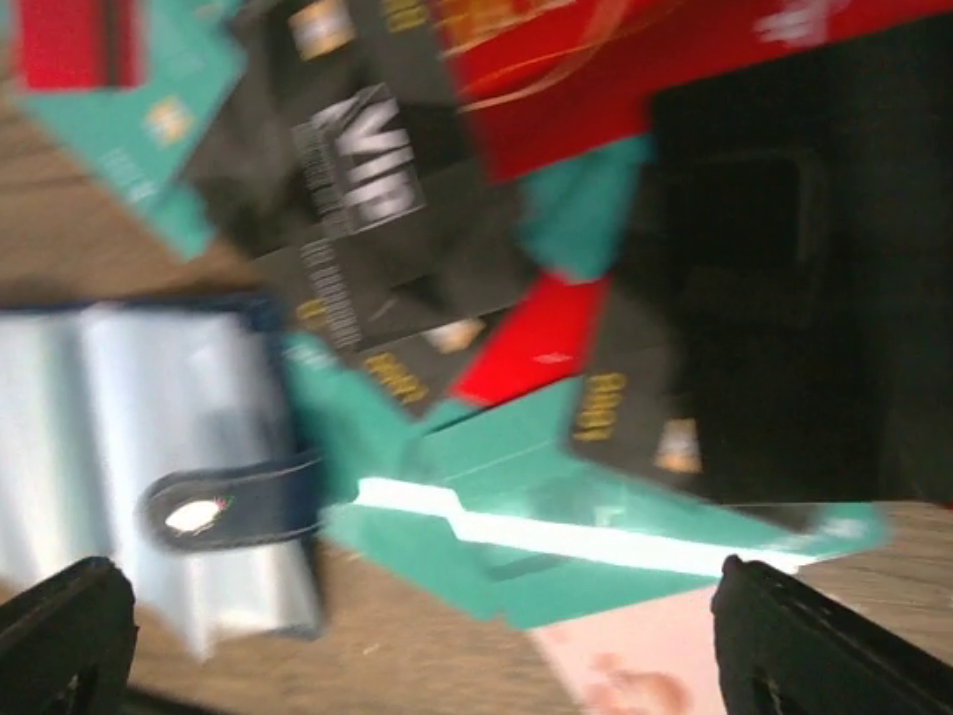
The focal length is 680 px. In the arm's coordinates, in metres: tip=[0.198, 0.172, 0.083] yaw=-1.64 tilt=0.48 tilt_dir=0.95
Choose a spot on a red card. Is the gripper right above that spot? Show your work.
Red card: pixel (538, 348)
Going straight down, the gripper lands at: (547, 450)
Gap right in the image ≈ -0.003 m
Gap up in the image ≈ 0.024 m
Image right, in the arm's axes = (cos(yaw), sin(yaw)) = (cos(-1.64), sin(-1.64)) = (-0.069, -0.998)
Image up, in the arm's axes = (-sin(yaw), cos(yaw)) = (0.998, -0.069)
Move = gap right × image right + gap up × image up = -0.003 × (-0.069, -0.998) + 0.024 × (0.998, -0.069) = (0.024, 0.001) m
New position = tip + move = (0.198, 0.172) + (0.024, 0.001) = (0.222, 0.173) m
Distance to move = √(0.024² + 0.001²) = 0.024 m
Lined up (within 0.02 m)? 0.024 ≥ 0.02, so no
